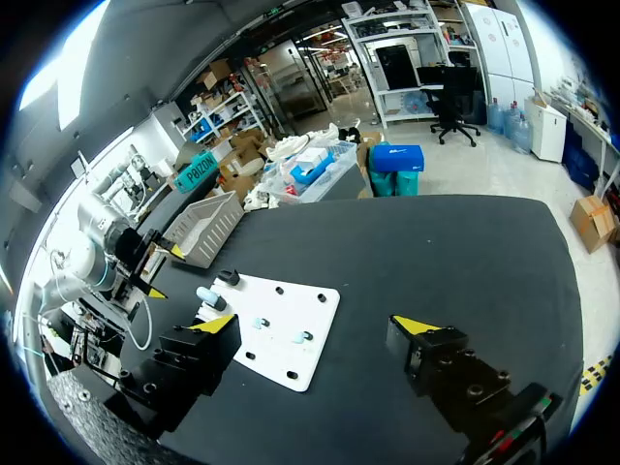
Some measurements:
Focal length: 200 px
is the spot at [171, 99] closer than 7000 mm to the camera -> yes
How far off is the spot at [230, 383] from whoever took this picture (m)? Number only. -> 0.26
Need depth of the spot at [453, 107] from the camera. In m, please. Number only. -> 1.49
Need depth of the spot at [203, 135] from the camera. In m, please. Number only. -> 3.54
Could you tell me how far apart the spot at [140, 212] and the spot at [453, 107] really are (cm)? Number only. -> 439
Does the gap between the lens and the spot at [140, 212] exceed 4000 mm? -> no
